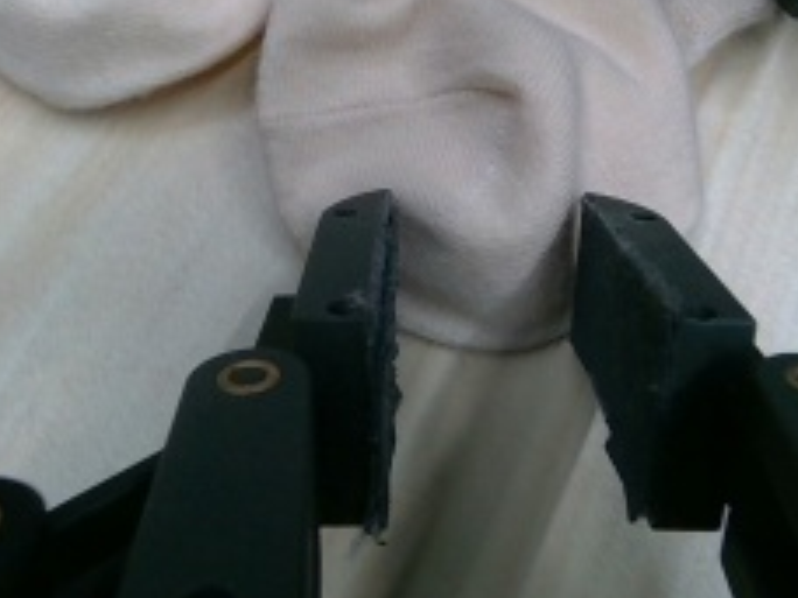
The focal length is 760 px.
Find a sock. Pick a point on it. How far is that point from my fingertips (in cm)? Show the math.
Where the fingertips would meet: pixel (484, 260), depth ≈ 11.4 cm
Sock: pixel (474, 85), depth ≈ 9.5 cm
Forward = object depth - fingertip depth = 9.5 - 11.4 = -1.9 cm
Right of the fingertips ≈ -0.3 cm
Down from the fingertips ≈ -2.3 cm
Total distance = √(forward² + right² + down²) = √((-1.9)² + (-0.3)² + (-2.3)²) = 3.0 cm
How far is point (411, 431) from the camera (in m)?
0.107
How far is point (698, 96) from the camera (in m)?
0.131
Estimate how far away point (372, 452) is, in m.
0.074
